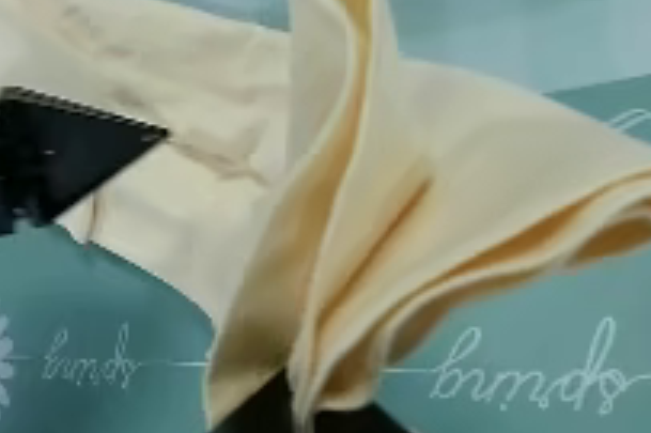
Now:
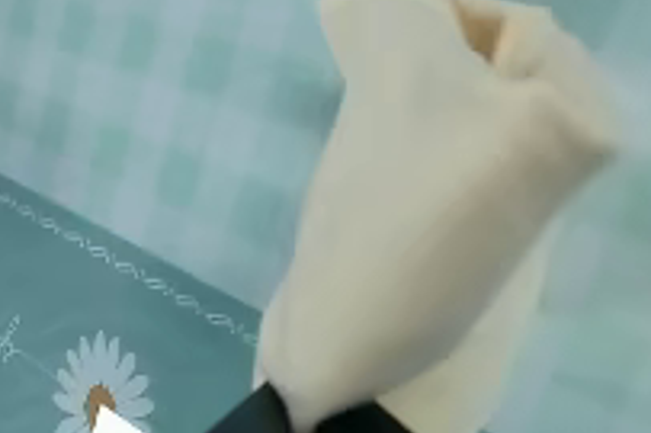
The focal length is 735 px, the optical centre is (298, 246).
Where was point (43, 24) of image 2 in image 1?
out of view
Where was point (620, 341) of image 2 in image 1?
[288, 14]
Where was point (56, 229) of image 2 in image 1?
out of view
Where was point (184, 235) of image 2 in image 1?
out of view
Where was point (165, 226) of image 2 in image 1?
out of view
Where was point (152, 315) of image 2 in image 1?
out of view
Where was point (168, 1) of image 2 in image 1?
out of view
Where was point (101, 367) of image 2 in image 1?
out of view
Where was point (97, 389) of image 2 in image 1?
out of view
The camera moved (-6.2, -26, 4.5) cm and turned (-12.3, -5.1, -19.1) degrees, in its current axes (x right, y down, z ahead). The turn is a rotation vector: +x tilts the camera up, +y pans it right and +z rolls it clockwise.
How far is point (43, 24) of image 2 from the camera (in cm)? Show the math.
Same point in image 1: out of view, so can't triangulate
Estimated depth ~ 64.6 cm
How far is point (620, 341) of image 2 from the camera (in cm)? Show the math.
Same point in image 1: (288, 14)
Lens distortion: small
Without the rotation = (288, 14) rotated by (12.3, 5.1, 19.1) degrees = (468, -153)
Shift in y = -153 - 341 = -494 px
Pixels from centre = -153 - 246 = -399 px
Depth = (focal length * move down - pixels from centre * move ahead) / shift = (735 * (-26) - (-399) * 4.5) / (-494) = (-19110 - (-1795.5)) / (-494) = -17314.5 / (-494) = 35.0 cm
